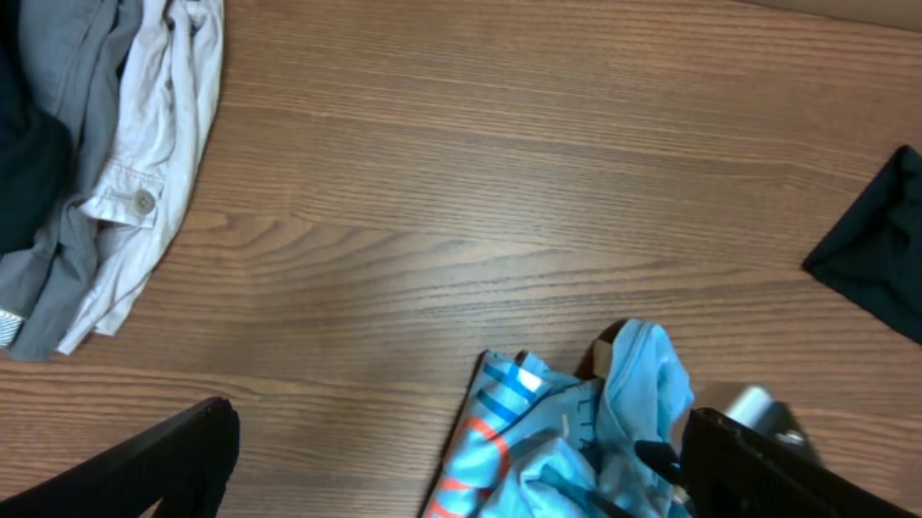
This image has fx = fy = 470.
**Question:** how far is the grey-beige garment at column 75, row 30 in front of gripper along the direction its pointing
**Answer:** 24.2 centimetres.

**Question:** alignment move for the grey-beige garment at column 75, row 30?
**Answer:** Left 23.4 centimetres and up 7.4 centimetres.

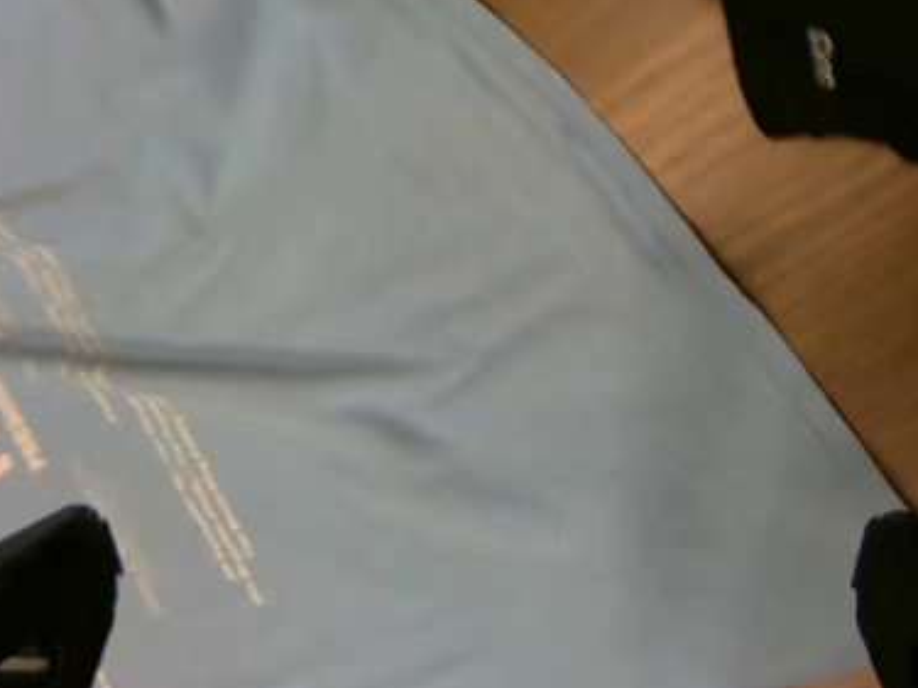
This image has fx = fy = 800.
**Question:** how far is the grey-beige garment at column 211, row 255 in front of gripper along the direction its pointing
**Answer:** 24.4 centimetres.

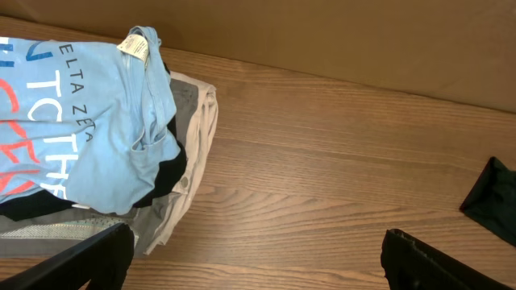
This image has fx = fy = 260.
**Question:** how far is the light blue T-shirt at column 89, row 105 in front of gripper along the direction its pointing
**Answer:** 20.8 centimetres.

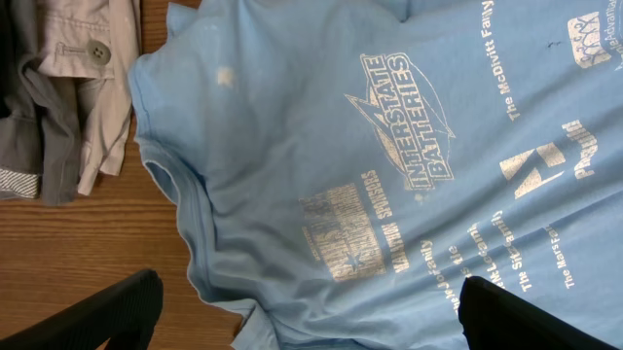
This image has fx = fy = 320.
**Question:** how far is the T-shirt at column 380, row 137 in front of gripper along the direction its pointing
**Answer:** 17.2 centimetres.

